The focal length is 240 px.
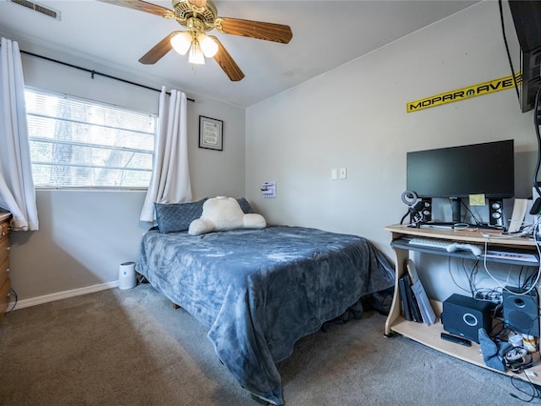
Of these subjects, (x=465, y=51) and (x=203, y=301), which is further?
(x=465, y=51)

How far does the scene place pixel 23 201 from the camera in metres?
2.17

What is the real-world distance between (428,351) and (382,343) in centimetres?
28

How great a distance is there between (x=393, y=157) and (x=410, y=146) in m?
0.16

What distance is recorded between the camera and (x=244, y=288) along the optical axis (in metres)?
1.25

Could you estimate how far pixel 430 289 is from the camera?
205cm

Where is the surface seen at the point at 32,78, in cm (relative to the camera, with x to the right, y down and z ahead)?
(-220, -115, 228)

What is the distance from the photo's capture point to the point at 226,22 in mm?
1617

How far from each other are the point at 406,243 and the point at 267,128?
2.51 m

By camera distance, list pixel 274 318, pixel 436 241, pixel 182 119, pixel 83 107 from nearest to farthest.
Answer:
pixel 274 318 < pixel 436 241 < pixel 83 107 < pixel 182 119

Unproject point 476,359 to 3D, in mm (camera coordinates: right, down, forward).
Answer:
(1211, 919, 1423)

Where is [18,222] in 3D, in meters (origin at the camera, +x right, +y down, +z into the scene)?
(-2.15, 0.17, 2.10)

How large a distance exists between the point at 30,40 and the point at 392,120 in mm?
3422

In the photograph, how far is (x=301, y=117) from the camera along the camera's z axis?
3.06 m

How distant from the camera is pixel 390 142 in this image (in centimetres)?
227

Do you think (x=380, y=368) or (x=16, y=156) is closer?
(x=380, y=368)

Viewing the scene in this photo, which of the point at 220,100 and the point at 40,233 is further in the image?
the point at 220,100

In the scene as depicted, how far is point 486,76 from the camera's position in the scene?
177cm

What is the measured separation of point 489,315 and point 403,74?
199cm

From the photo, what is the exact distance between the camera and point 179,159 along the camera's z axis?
309cm

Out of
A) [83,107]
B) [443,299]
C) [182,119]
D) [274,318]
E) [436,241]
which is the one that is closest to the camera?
[274,318]

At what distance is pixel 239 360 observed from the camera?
1180mm

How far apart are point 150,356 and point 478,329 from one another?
6.85 ft
